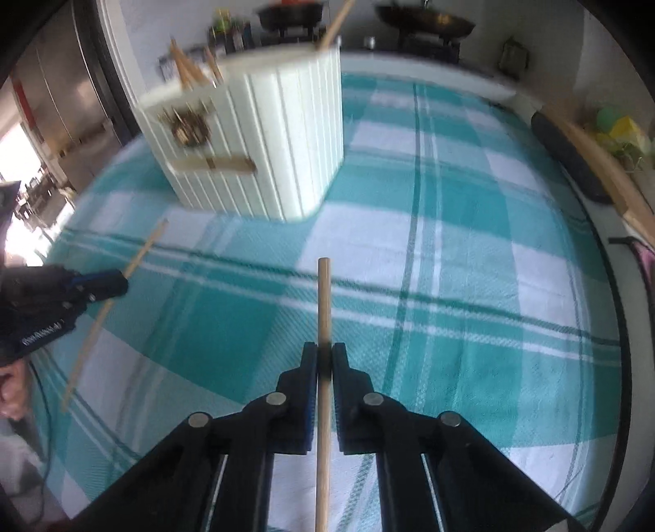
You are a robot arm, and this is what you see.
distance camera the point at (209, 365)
14.8 centimeters.
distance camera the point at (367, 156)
24.5 centimeters.
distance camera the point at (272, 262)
18.5 centimeters.
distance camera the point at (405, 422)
6.6 centimeters.
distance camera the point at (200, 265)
18.9 centimeters.
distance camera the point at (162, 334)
16.0 centimeters.
